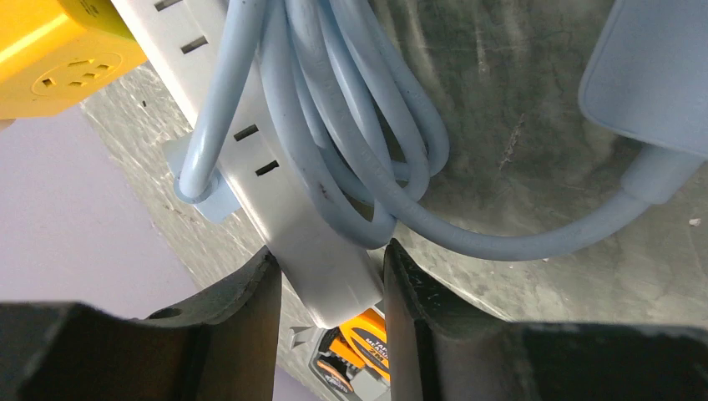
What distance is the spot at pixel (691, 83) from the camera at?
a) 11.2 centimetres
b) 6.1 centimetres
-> b) 6.1 centimetres
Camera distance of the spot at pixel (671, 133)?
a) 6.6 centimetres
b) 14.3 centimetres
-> a) 6.6 centimetres
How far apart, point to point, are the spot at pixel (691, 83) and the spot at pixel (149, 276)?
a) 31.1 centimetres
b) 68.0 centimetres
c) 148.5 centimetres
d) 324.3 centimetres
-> b) 68.0 centimetres
